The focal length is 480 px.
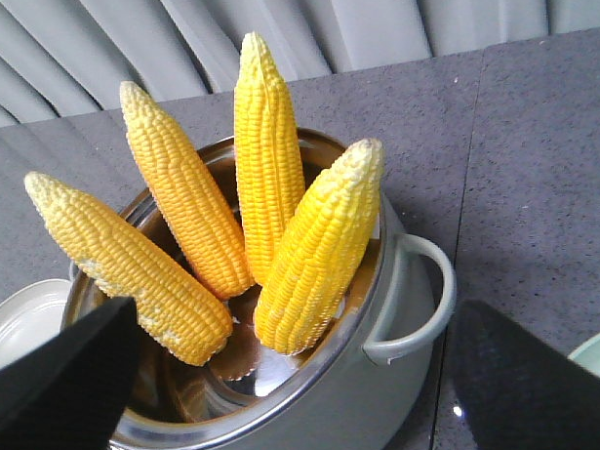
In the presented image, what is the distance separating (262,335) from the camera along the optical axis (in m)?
0.320

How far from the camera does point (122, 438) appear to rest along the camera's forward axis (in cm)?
27.2

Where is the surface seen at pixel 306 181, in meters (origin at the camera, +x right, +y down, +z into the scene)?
(0.005, -0.032, 0.356)

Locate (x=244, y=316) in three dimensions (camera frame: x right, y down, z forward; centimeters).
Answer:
(-4.1, 6.9, 36.6)

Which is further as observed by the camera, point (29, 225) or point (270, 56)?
point (29, 225)

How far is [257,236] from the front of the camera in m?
0.342

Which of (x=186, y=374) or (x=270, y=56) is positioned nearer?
(x=270, y=56)

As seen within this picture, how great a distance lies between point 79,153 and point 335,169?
28.00 inches

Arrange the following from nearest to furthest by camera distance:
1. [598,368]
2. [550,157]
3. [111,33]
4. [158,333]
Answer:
[598,368] → [158,333] → [550,157] → [111,33]

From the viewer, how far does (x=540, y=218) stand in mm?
406

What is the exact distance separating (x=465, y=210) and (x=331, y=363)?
0.250 m

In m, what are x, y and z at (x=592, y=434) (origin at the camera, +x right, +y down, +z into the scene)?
(0.041, 0.029, 0.069)

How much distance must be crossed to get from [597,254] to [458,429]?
166 mm

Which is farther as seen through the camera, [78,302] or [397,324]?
[78,302]

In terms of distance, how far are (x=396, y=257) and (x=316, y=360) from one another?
7.3 centimetres

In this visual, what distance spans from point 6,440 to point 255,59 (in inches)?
11.25

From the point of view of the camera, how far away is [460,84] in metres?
0.549

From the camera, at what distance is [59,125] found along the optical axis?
3.079 feet

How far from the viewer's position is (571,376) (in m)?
0.085

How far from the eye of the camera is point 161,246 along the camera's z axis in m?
0.399

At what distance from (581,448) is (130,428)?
0.852 ft

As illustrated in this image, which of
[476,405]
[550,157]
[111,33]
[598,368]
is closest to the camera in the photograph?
[476,405]

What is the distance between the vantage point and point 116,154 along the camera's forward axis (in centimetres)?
77.5
